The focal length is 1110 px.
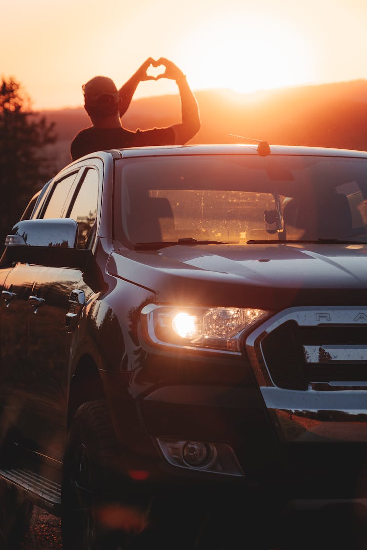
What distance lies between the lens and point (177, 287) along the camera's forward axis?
4039mm

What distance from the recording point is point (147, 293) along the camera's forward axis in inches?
163

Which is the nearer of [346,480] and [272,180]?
[346,480]

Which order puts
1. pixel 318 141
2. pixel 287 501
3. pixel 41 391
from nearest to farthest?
pixel 287 501
pixel 41 391
pixel 318 141

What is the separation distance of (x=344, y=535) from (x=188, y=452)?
60 cm

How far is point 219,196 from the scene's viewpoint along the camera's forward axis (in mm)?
5536

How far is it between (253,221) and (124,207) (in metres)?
0.65

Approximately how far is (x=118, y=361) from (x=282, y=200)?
180 centimetres

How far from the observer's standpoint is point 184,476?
3785 millimetres

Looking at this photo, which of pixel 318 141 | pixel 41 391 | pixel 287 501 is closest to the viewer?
pixel 287 501

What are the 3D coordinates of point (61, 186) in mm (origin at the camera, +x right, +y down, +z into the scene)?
(-734, -530, 6645)

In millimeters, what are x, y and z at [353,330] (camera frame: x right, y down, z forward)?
(591, 191, 3845)

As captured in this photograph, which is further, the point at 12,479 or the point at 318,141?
the point at 318,141

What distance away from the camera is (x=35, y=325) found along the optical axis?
18.3ft

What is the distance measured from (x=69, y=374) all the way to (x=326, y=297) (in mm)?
1389

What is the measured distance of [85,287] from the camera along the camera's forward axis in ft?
15.9

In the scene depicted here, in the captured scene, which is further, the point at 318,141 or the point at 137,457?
the point at 318,141

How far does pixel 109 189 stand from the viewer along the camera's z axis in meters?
5.37

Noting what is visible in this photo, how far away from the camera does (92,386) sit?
453 cm

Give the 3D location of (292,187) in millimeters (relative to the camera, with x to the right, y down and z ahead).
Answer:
(562, -451, 5686)

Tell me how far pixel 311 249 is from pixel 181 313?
3.36 feet

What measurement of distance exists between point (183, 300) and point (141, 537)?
2.78 ft

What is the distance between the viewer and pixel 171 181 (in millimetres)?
5531
